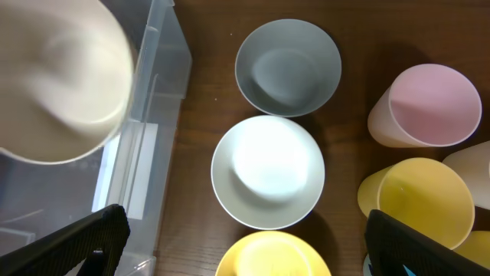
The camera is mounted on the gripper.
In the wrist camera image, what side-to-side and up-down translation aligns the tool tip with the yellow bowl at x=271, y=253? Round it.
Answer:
3 centimetres right, 17 centimetres down
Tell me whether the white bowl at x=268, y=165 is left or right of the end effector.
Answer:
Right
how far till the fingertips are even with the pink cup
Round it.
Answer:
19 centimetres
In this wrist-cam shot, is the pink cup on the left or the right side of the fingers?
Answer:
Right
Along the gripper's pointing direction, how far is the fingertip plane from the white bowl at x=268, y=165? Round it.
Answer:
19 centimetres
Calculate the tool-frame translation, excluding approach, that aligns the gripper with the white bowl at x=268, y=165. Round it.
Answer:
3 centimetres right, 9 centimetres down
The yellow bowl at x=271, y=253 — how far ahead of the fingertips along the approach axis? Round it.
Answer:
13 centimetres
